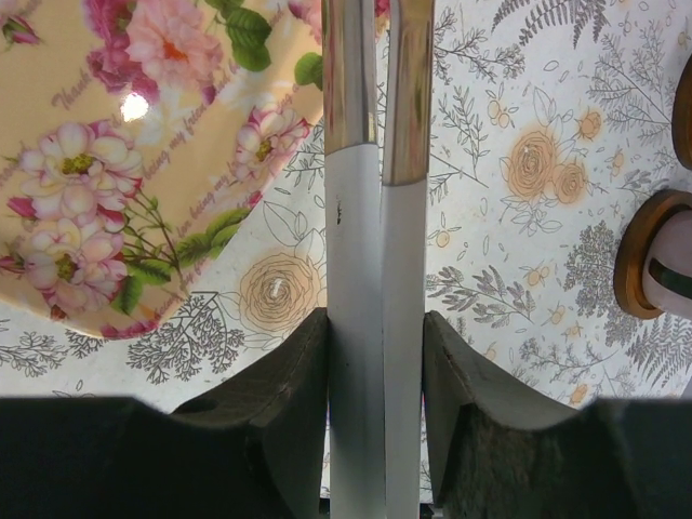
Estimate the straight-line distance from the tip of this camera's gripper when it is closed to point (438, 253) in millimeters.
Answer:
125

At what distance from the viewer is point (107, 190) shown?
0.584 feet

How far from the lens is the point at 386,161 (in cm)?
11.9

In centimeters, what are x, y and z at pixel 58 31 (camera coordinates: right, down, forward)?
(-9.3, -7.4, 15.8)

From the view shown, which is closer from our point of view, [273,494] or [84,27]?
[273,494]

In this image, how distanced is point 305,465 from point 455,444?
0.034 meters

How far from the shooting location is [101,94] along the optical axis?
16.8cm

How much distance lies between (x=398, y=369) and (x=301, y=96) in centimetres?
12.6

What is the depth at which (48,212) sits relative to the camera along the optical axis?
0.564 ft

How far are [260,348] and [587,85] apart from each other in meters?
0.252

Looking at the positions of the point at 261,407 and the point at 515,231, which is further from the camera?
the point at 515,231

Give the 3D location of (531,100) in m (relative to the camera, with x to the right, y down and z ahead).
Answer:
(0.108, -0.093, 0.265)

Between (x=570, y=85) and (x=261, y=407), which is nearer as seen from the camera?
(x=261, y=407)

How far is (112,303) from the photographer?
0.188 metres

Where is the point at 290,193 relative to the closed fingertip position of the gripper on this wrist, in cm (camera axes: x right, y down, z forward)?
(-3.5, -5.0, 6.5)

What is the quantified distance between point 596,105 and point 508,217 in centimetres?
9.7

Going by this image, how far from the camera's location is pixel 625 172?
0.325 m

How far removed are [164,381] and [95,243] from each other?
68 mm

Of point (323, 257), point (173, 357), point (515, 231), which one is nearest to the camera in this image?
point (173, 357)

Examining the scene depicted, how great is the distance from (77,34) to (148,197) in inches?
2.27

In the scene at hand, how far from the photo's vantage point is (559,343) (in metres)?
0.344

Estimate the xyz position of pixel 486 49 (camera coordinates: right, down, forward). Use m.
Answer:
(0.074, -0.111, 0.241)

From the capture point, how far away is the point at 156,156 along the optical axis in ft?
0.597

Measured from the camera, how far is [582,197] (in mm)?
309

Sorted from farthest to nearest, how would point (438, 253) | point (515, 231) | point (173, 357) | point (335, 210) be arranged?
point (515, 231)
point (438, 253)
point (173, 357)
point (335, 210)

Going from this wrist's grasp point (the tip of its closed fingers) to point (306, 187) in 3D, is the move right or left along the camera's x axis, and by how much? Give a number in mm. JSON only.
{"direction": "left", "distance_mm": 28}

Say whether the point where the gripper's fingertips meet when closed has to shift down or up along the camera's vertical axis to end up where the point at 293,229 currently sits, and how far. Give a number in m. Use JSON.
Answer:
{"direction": "up", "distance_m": 0.034}
